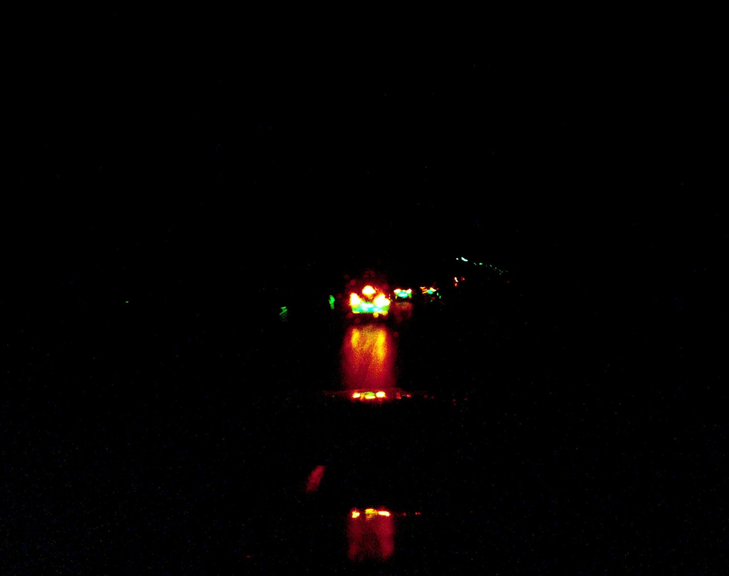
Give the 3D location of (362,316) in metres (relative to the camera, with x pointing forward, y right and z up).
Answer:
(11.90, -0.31, -1.28)

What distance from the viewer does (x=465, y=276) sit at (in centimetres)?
1938

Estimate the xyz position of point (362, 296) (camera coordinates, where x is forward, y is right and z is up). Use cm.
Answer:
(1197, -30, -42)

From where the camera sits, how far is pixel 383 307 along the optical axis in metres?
12.1

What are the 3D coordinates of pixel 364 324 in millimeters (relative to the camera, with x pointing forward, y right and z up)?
(11416, -210, -1566)

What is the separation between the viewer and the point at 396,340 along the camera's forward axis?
7740 mm

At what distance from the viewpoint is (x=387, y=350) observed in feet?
22.0

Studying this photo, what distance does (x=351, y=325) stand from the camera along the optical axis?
1161cm

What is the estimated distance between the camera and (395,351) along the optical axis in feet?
20.7

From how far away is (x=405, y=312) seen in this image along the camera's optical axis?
15.8 m

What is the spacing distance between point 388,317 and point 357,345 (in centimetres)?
556

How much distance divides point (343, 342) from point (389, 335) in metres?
1.67

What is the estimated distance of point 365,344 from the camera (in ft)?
23.7

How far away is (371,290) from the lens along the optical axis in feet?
40.3
